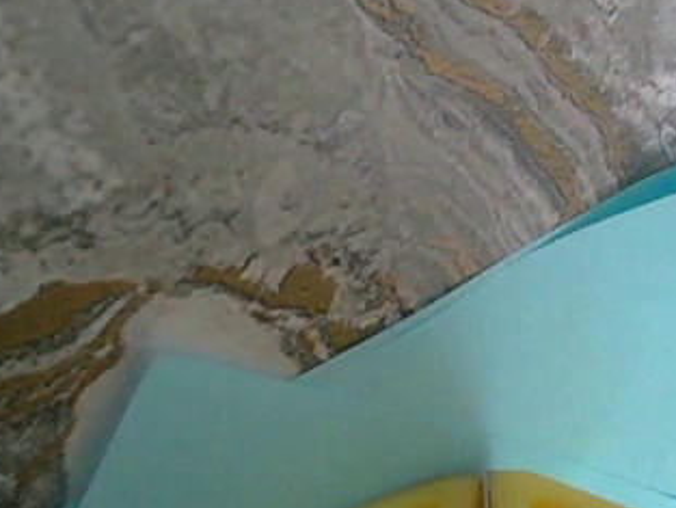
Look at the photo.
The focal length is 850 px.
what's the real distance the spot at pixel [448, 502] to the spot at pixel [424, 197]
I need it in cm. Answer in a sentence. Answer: In the real scene, the spot at pixel [448, 502] and the spot at pixel [424, 197] are separated by 3 cm, point to point.
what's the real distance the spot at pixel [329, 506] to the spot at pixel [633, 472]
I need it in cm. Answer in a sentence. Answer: In the real scene, the spot at pixel [329, 506] and the spot at pixel [633, 472] are separated by 4 cm, point to point.
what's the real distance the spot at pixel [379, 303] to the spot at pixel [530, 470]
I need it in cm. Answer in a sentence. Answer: In the real scene, the spot at pixel [379, 303] and the spot at pixel [530, 470] are separated by 3 cm, point to point.
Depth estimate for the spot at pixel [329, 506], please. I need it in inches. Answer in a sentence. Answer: The camera is separated from the spot at pixel [329, 506] by 3 in.
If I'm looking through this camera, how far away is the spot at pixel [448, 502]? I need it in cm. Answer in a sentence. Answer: The depth of the spot at pixel [448, 502] is 8 cm.
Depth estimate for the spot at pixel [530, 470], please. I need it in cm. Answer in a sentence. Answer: The spot at pixel [530, 470] sits 9 cm from the camera.
